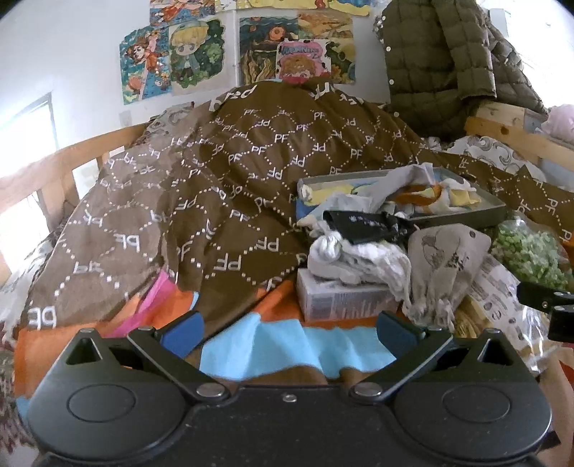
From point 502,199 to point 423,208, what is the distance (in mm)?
218

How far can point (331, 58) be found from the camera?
976mm

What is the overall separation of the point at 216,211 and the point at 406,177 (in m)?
0.296

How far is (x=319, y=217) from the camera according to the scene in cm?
40.4

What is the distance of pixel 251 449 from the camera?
41 mm

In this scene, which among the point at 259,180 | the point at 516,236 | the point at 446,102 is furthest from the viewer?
the point at 446,102

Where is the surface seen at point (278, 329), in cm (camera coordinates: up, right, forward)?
(-6.9, -1.0, 22.3)

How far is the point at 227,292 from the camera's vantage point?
0.270 metres

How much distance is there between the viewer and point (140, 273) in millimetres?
233

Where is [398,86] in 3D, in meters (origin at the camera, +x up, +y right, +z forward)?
(0.596, 0.398, 0.802)

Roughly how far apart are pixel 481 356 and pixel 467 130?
911 mm

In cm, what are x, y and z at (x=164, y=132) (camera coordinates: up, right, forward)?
(37.7, -41.2, 75.1)

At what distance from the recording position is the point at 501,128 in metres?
0.538

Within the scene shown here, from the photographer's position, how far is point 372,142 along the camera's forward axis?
646 mm

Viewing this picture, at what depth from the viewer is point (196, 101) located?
100.5 cm

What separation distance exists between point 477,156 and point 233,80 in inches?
38.77

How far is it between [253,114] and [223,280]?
529 mm

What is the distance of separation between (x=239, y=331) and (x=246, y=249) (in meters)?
0.152

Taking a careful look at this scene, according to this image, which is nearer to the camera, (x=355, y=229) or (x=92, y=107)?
(x=355, y=229)

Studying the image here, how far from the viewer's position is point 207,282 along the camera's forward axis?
0.283m

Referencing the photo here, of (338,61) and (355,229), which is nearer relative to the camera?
(355,229)

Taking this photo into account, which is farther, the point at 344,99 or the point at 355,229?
the point at 344,99

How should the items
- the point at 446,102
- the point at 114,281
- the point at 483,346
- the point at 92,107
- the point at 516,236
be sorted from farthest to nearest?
the point at 92,107 > the point at 446,102 > the point at 516,236 > the point at 114,281 > the point at 483,346
